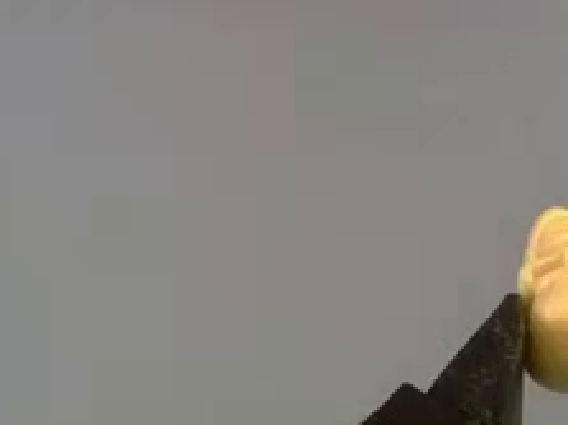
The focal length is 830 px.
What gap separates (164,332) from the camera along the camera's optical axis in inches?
7.61

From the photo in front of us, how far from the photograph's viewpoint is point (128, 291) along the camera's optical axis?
0.656 feet

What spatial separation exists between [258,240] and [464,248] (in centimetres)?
4.8

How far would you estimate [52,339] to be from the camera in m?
0.20

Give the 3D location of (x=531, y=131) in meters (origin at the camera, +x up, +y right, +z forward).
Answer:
(0.020, 0.061, 0.196)

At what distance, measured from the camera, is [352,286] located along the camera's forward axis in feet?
0.62

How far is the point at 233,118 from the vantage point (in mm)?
216

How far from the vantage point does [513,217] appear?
0.19 metres

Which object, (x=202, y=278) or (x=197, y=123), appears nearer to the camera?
(x=202, y=278)

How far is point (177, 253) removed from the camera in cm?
20.2

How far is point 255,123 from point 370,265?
5.0 cm

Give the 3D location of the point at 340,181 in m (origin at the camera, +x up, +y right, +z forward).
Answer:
(0.007, 0.014, 0.201)

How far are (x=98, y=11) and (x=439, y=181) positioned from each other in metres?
0.11

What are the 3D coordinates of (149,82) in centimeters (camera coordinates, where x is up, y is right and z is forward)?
(3.4, -3.4, 22.6)

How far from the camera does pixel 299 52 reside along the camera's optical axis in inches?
8.72

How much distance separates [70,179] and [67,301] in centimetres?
3.3

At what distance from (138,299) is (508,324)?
0.411 feet

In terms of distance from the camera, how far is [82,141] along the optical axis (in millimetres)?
222

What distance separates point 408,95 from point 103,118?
78 mm
